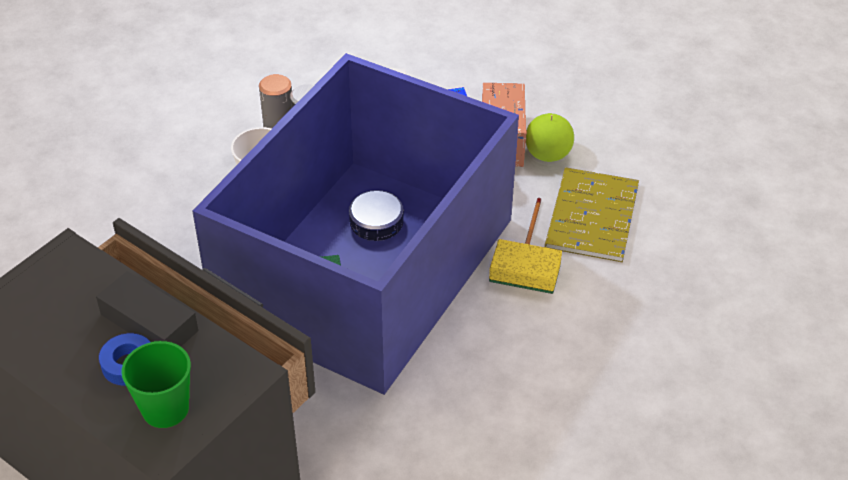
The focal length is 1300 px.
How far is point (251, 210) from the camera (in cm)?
189.8
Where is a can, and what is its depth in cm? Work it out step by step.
Location: (376, 216)
Opposite edges: (349, 216), (402, 216)
Size in pixels = 402 - 349 = 53 px
Real size ~ 8.3 cm
Distance = focal length * real size / size in pixels = 1300 * 8.3 / 53 = 203.6 cm
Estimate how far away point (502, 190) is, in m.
1.97
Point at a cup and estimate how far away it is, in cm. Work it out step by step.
Location: (157, 376)
Opposite edges: (156, 342), (156, 426)
Size in pixels = 426 - 342 = 84 px
Real size ~ 9.3 cm
Distance = focal length * real size / size in pixels = 1300 * 9.3 / 84 = 143.9 cm
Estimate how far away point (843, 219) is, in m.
2.08
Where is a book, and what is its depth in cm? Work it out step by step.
Location: (592, 214)
Opposite edges: (555, 206), (630, 221)
Size in pixels = sqrt((630 - 555)**2 + (221 - 206)**2) = 76 px
Real size ~ 12.0 cm
Distance = focal length * real size / size in pixels = 1300 * 12.0 / 76 = 205.3 cm
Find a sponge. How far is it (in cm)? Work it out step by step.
Location: (525, 266)
Opposite edges: (492, 259), (558, 272)
Size in pixels = sqrt((558 - 492)**2 + (272 - 259)**2) = 67 px
Real size ~ 10.1 cm
Distance = focal length * real size / size in pixels = 1300 * 10.1 / 67 = 196.0 cm
